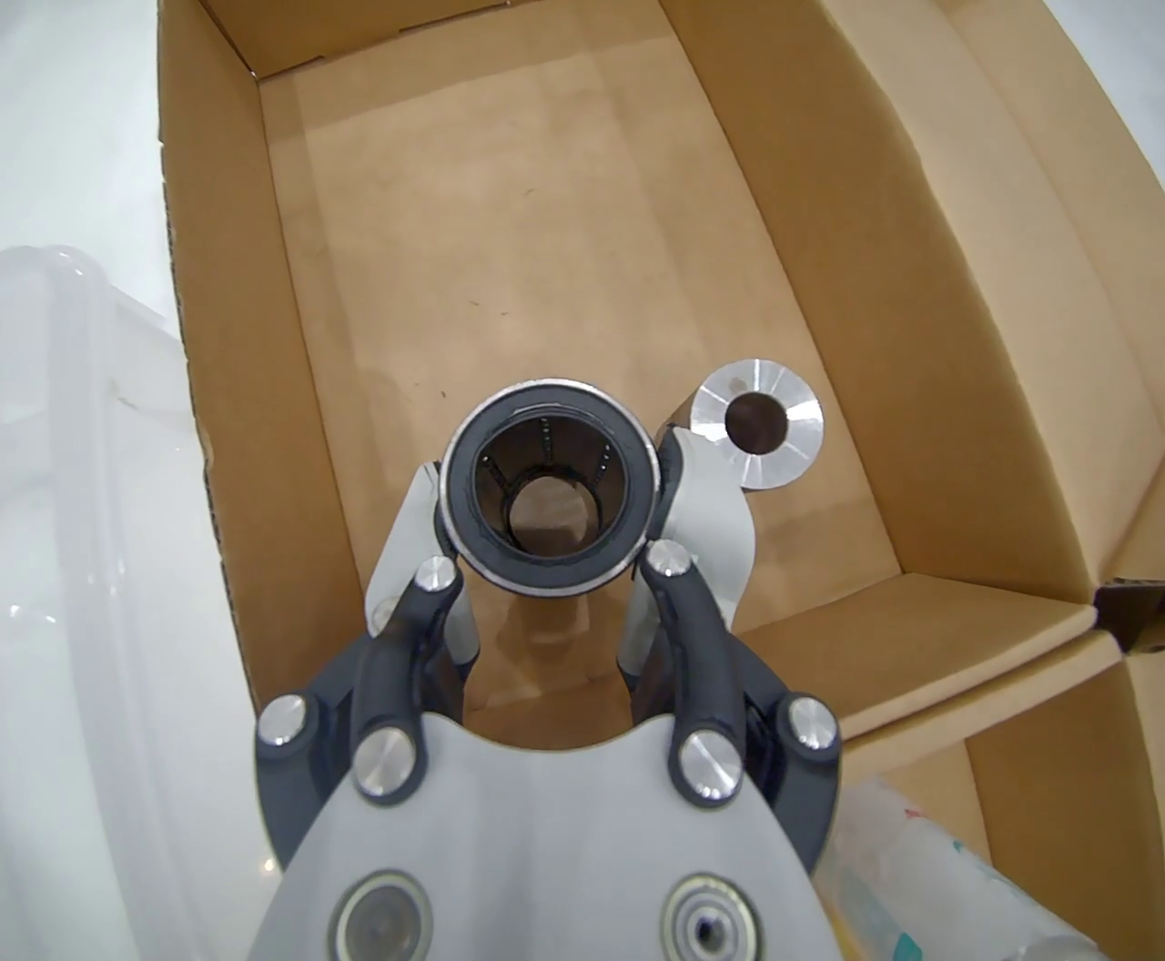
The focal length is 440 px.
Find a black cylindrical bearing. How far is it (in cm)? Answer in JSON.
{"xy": [576, 535], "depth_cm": 16.1}
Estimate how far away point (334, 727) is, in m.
0.070
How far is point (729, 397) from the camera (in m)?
0.122
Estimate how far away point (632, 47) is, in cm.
19.5
